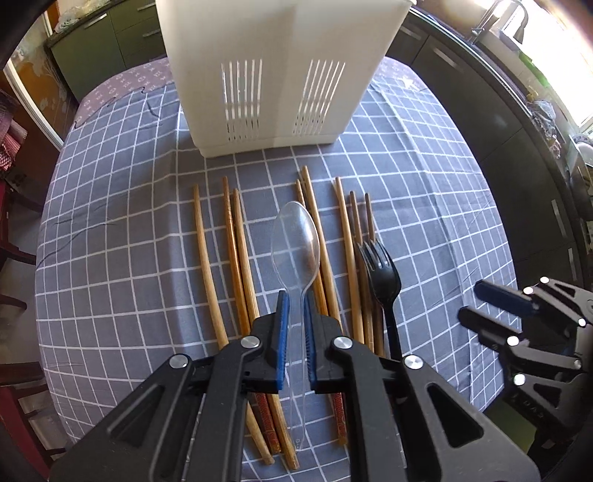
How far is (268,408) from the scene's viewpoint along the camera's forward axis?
13.5 cm

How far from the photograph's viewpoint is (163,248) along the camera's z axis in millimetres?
157

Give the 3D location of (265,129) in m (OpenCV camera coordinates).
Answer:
(-0.023, -0.091, 0.167)

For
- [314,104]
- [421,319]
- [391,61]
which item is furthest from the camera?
[391,61]

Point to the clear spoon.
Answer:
(297, 237)

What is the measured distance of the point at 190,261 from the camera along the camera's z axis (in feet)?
0.52

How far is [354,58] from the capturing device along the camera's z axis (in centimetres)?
10.6

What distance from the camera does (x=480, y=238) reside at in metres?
0.21

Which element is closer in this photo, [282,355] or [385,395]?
[385,395]

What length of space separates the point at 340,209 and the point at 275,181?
0.06 meters

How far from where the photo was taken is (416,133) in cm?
24.0

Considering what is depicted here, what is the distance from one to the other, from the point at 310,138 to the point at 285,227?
0.342 feet

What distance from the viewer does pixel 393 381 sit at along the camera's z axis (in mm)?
64

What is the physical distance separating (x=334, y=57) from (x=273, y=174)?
0.358ft

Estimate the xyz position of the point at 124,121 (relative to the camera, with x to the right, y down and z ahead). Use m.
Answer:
(-0.201, -0.143, 0.185)

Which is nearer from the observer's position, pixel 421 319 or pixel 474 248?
pixel 421 319

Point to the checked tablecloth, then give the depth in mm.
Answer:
[111, 222], 155 mm

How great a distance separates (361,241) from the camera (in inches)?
7.04

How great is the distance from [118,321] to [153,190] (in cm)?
11.5

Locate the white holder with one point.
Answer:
(267, 74)
